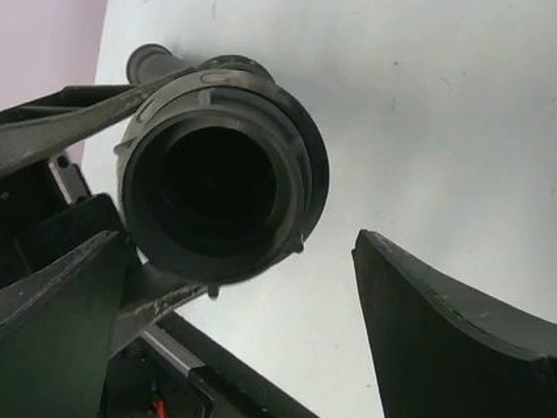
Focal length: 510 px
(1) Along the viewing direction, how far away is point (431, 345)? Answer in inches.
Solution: The depth is 3.8 inches.
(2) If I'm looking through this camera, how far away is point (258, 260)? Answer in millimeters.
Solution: Around 144 millimeters.
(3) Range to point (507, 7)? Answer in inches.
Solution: It's about 11.9 inches away.
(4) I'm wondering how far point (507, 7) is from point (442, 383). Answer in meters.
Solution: About 0.279 meters.
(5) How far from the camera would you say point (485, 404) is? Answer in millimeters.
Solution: It's 75 millimeters away.
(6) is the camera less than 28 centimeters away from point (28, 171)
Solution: yes
